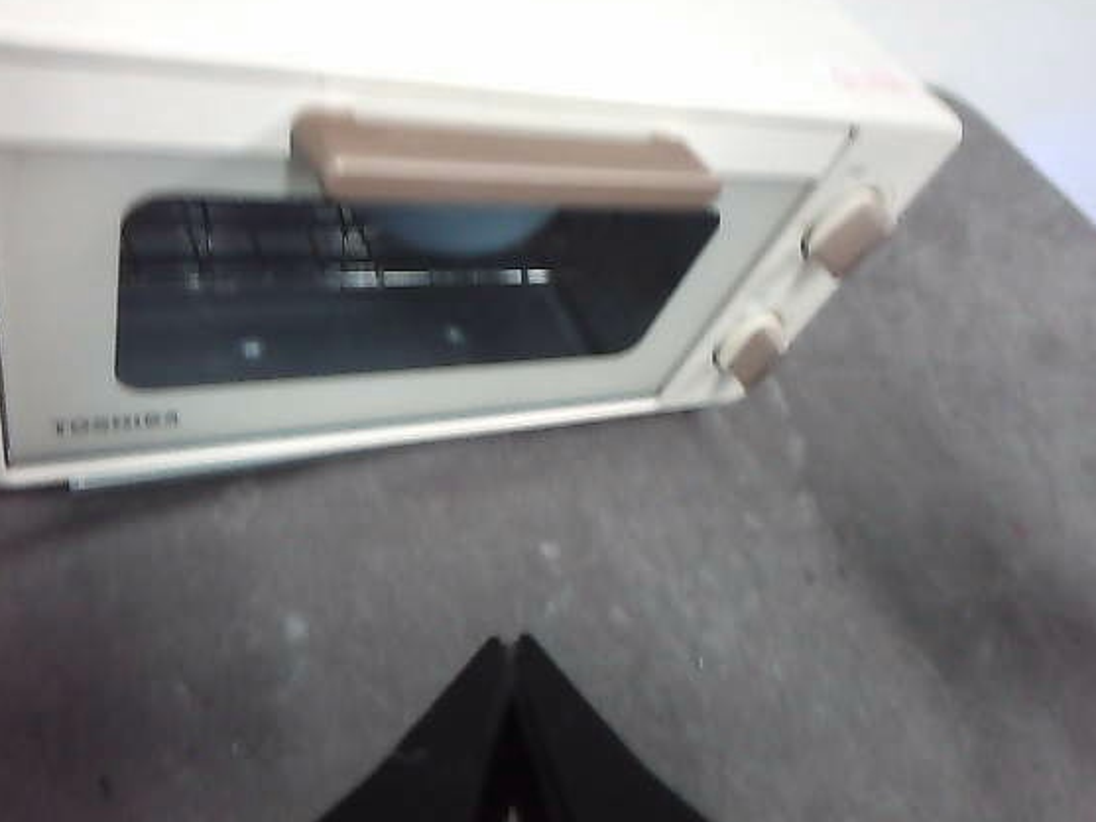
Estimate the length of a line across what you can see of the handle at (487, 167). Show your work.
Actual size ≈ 13.4 cm
Endpoints: (296, 152), (719, 186)
Size in the image = √((719 − 296)² + (186 − 152)²) = 424 px
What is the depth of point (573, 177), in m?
0.264
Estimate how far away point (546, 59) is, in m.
0.279
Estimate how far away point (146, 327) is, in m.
0.291
